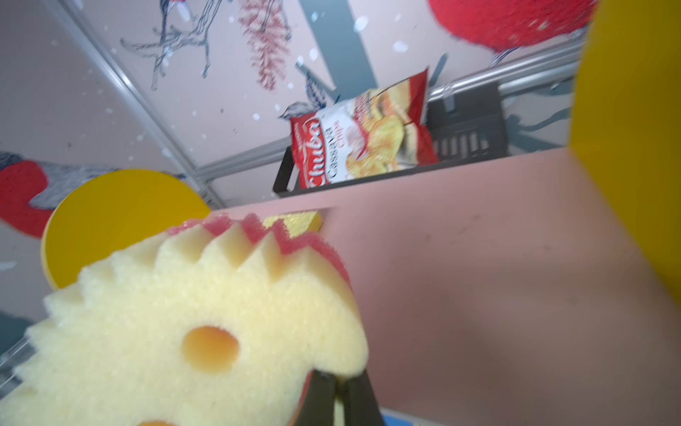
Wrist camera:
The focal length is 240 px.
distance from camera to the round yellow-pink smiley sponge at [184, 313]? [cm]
around 7 cm
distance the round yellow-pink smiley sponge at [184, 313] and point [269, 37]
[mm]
around 537 mm
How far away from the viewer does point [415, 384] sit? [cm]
around 12 cm
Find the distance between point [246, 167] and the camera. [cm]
around 65 cm
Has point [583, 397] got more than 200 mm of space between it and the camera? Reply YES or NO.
NO
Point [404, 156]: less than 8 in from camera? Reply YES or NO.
NO
